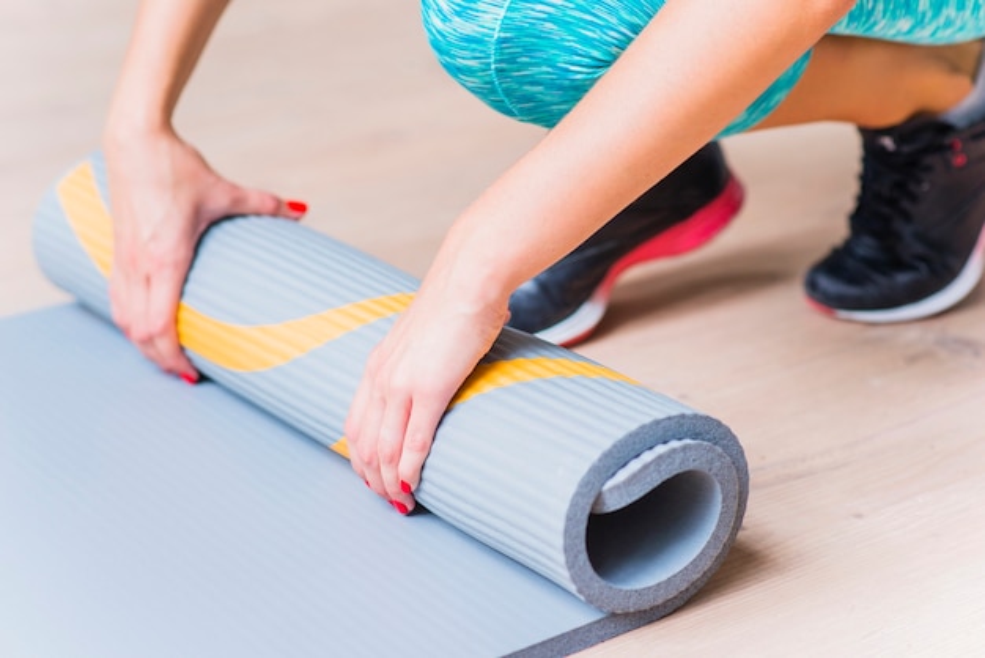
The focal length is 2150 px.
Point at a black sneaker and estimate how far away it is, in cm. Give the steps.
Position in the image: (628, 247)
Endpoints: (521, 329), (729, 172)
Size in the image = √((729 - 521)² + (329 - 172)²) = 261 px
Actual size ≈ 20.7 cm
Distance = focal length · actual size / size in the image = 2150 · 20.7 / 261 = 170.5 cm
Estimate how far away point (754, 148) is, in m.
2.08
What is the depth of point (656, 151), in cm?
130.3
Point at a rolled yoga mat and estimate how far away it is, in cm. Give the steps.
Position in the image: (494, 438)
Endpoints: (41, 205), (727, 545)
Size in the image = √((727 - 41)² + (545 - 205)²) = 766 px
Actual size ≈ 47.6 cm
Distance = focal length · actual size / size in the image = 2150 · 47.6 / 766 = 133.6 cm
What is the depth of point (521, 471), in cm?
129.5
